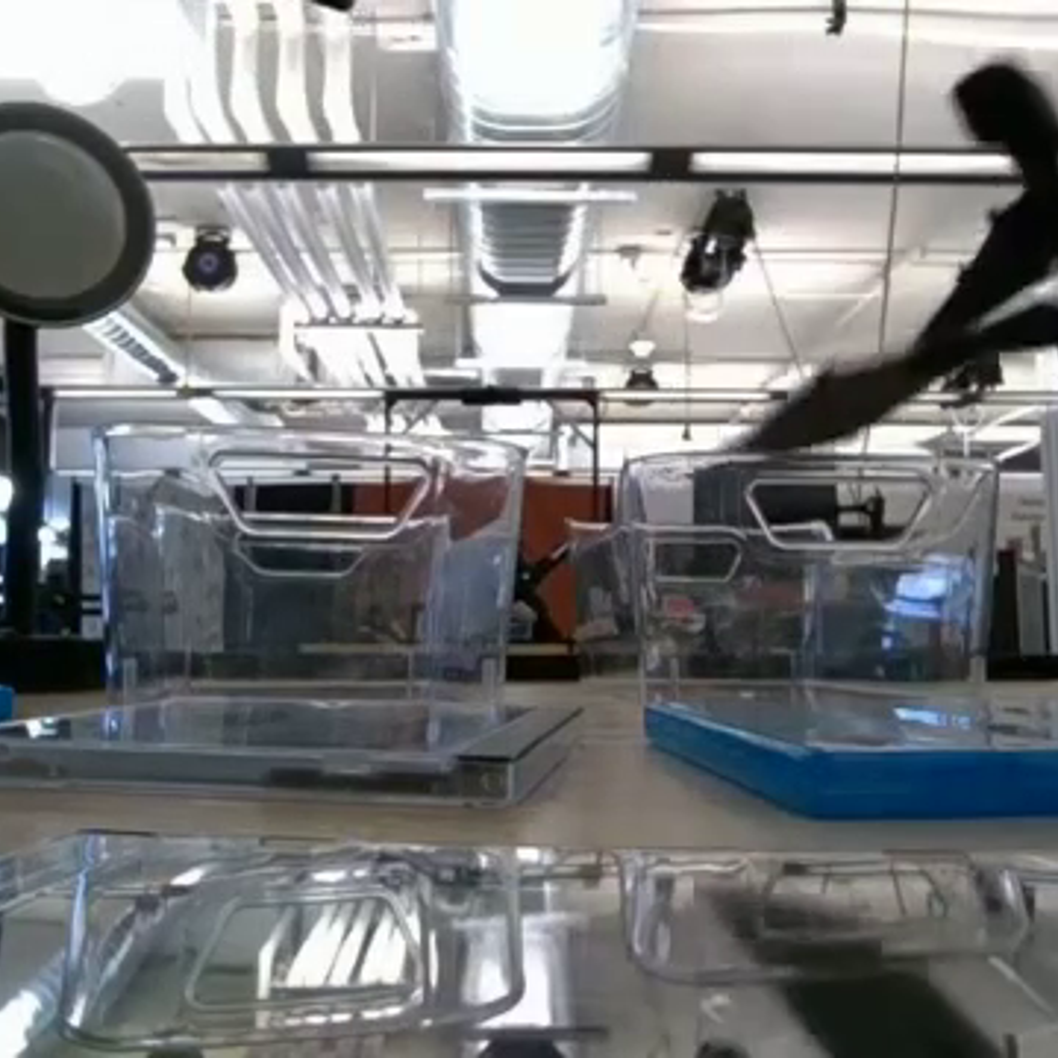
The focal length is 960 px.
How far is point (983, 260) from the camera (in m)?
0.415
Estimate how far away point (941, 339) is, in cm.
44.5
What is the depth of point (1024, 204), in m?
0.405
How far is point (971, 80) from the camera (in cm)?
40.4
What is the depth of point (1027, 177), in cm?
41.8
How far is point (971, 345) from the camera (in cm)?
43.0
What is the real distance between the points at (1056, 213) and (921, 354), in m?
0.082
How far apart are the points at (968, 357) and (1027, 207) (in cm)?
6.6
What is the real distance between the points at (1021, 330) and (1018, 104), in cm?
9.2
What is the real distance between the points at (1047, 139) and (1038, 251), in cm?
4.9
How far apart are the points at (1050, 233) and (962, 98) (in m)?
0.069
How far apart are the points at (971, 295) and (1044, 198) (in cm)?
4.6
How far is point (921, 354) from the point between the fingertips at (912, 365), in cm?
1.2
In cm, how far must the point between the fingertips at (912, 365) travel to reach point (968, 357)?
3.4
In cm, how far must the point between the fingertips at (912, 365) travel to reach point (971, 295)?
4.9
